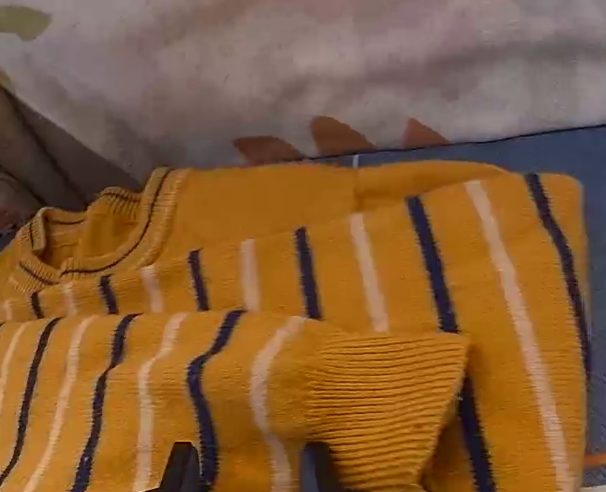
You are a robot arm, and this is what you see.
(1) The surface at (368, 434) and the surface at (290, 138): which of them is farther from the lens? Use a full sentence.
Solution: Of the surface at (368, 434) and the surface at (290, 138), the one with the larger depth is the surface at (290, 138).
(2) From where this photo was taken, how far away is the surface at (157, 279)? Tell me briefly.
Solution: The surface at (157, 279) sits 17.2 cm from the camera.
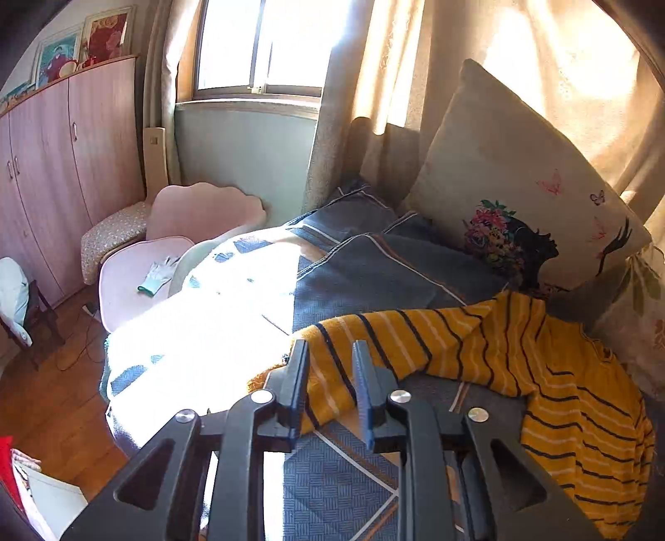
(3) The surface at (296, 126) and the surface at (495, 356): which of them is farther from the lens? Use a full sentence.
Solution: Of the surface at (296, 126) and the surface at (495, 356), the one with the larger depth is the surface at (296, 126).
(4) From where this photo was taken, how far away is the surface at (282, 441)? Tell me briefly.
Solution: The surface at (282, 441) sits 6.5 cm from the camera.
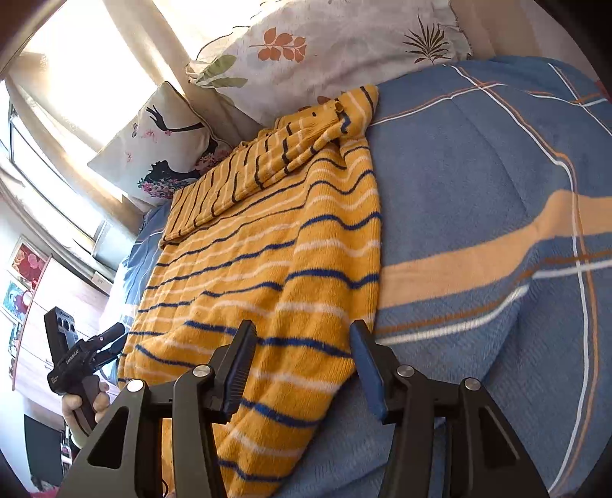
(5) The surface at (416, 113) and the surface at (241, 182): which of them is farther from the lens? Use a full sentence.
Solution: Of the surface at (416, 113) and the surface at (241, 182), the one with the larger depth is the surface at (241, 182).
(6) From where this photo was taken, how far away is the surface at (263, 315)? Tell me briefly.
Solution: The surface at (263, 315) sits 15.2 cm from the camera.
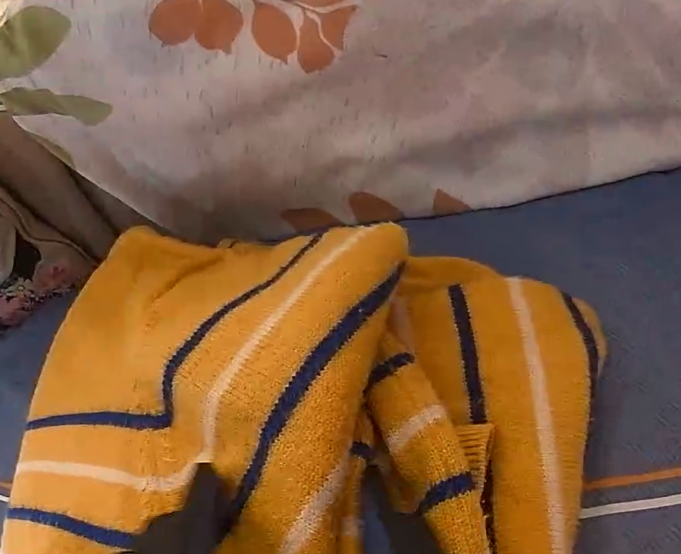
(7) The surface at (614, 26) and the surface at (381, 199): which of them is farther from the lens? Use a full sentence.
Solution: Of the surface at (614, 26) and the surface at (381, 199), the one with the larger depth is the surface at (381, 199).
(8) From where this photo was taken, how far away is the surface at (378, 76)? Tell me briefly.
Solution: The surface at (378, 76) sits 18.0 cm from the camera.
